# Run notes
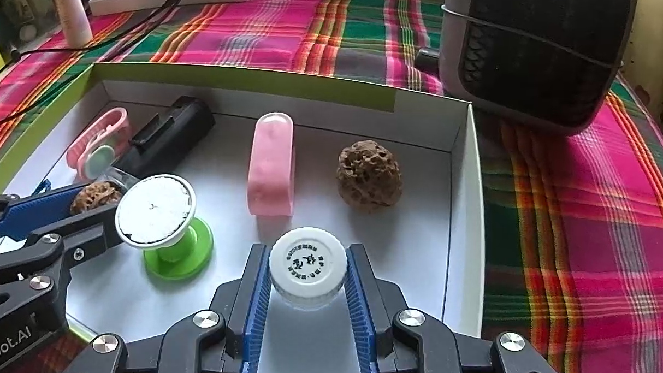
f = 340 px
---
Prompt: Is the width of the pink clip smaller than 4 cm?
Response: Yep.

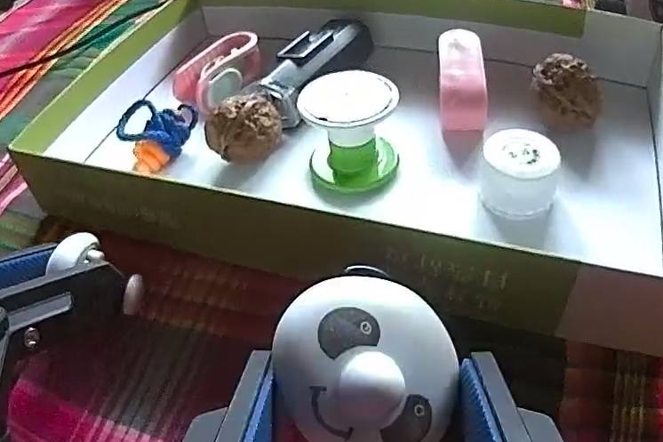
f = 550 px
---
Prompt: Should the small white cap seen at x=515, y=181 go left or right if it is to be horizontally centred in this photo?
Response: Left.

